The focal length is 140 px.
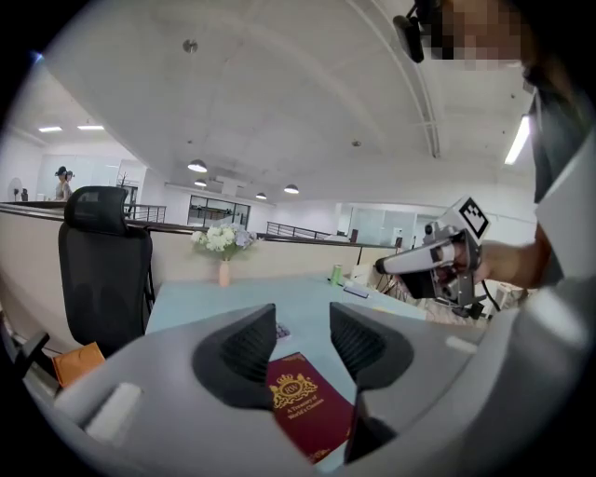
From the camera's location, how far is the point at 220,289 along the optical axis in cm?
58.3

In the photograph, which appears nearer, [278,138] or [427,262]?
[427,262]

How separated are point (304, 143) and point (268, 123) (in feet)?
3.757

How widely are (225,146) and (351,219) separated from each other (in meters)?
5.331

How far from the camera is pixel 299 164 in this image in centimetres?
473.5

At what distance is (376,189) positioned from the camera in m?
3.492

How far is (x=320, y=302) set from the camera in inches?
25.87

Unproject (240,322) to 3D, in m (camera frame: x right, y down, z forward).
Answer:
(-0.031, 0.047, 0.064)

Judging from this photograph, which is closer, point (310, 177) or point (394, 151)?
point (394, 151)

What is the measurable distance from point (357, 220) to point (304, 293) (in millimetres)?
5499

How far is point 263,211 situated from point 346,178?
3994mm

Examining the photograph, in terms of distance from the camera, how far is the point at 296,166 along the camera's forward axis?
490.6cm

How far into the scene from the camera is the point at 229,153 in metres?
4.075

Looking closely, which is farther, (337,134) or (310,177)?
(310,177)

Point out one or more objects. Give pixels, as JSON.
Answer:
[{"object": "black office chair", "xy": [102, 269]}]

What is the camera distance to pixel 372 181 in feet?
11.793

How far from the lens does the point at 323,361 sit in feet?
1.021

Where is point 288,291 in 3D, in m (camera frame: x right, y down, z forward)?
(-0.057, 0.302, 0.725)
